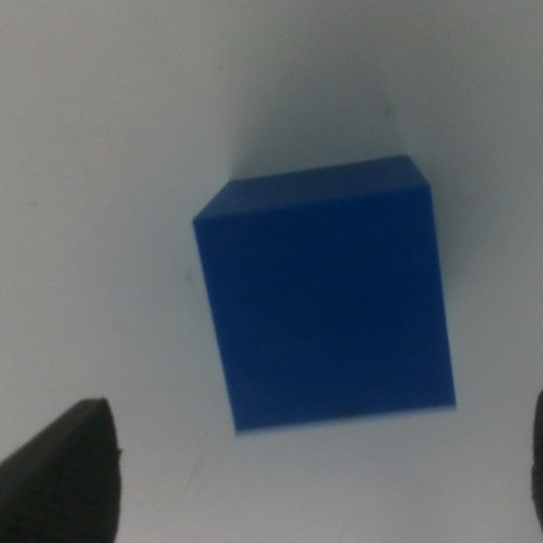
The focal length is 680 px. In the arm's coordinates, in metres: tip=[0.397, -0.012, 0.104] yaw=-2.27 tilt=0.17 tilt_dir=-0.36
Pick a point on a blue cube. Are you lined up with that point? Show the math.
Blue cube: pixel (325, 294)
Going straight down, the gripper lands at: (340, 374)
Error right in the image ≈ -0.003 m
Error up in the image ≈ 0.017 m
Image right, in the arm's axes = (cos(yaw), sin(yaw)) = (cos(-2.27), sin(-2.27)) = (-0.644, -0.765)
Image up, in the arm's axes = (-sin(yaw), cos(yaw)) = (0.765, -0.644)
Move = error right × image right + error up × image up = -0.003 × (-0.644, -0.765) + 0.017 × (0.765, -0.644) = (0.015, -0.009) m
Goal = tip + move = (0.397, -0.012) + (0.015, -0.009) = (0.412, -0.021) m
Distance to move = √(0.015² + (-0.009)²) = 0.017 m
Lined up (within 0.02 m)? 0.017 < 0.02, so yes
